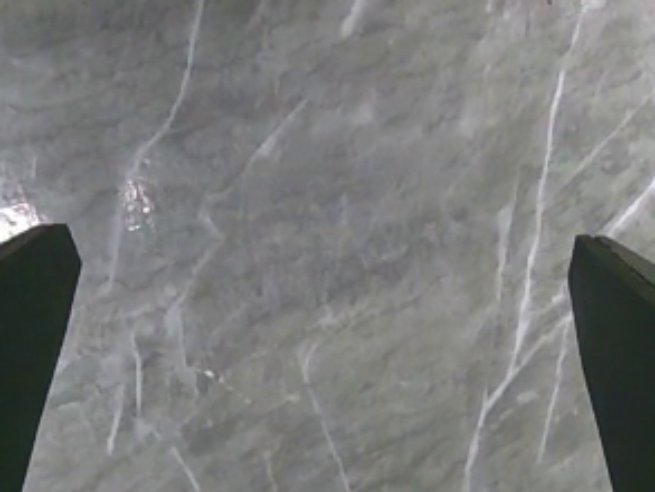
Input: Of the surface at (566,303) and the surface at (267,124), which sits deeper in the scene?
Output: the surface at (566,303)
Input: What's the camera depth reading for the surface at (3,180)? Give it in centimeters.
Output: about 24.5 cm
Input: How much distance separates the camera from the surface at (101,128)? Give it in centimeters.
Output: about 24.8 cm
